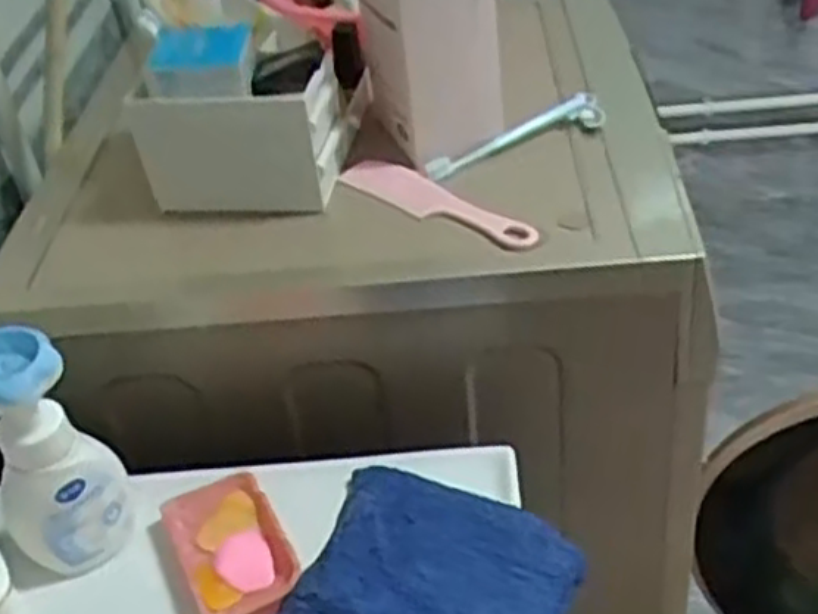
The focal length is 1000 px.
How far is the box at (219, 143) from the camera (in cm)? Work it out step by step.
Endpoints: (123, 119), (338, 119)
Physical size ≈ 19.0 cm
Apparent size = 338 - 123 = 215 px
Distance from the camera = focal length * physical size / apparent size = 1000 * 19.0 / 215 = 88.4 cm
